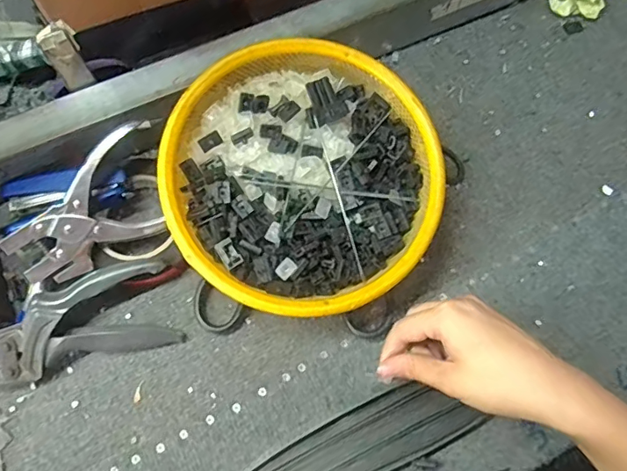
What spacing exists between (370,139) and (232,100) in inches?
5.09

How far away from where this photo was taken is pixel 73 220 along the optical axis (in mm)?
444

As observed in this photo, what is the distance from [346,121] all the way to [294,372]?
0.23m

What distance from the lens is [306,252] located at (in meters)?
0.43

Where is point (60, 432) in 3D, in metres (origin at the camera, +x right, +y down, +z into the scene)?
(-0.218, 0.168, 0.454)

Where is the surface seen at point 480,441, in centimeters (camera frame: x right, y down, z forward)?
(14.5, 17.7, 46.4)

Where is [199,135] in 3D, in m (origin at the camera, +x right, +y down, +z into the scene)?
(-0.102, -0.090, 0.457)

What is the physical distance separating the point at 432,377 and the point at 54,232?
33.2 centimetres

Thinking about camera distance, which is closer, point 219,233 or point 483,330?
point 483,330

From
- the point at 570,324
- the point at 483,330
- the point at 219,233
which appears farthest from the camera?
the point at 570,324

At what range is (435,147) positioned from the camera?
1.455 ft

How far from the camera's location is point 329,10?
0.50 meters

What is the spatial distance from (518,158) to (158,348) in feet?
1.33

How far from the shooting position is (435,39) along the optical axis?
57.7cm

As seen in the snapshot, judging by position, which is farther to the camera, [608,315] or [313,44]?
[608,315]

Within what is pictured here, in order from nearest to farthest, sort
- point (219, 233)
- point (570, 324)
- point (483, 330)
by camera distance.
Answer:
point (483, 330), point (219, 233), point (570, 324)

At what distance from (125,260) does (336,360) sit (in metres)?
0.21

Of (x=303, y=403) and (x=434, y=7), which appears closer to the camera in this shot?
(x=303, y=403)

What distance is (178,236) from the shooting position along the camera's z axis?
1.330ft

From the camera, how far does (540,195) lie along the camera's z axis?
1.743 feet

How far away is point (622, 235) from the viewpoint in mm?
517

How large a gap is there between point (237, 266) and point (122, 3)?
271mm

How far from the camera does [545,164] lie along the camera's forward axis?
0.54 meters
